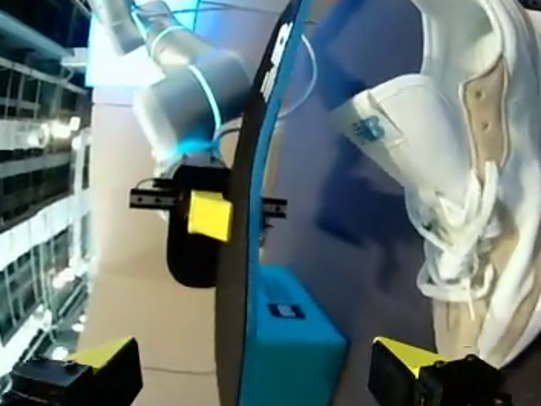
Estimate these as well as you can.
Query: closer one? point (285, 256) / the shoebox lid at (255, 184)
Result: The shoebox lid at (255, 184).
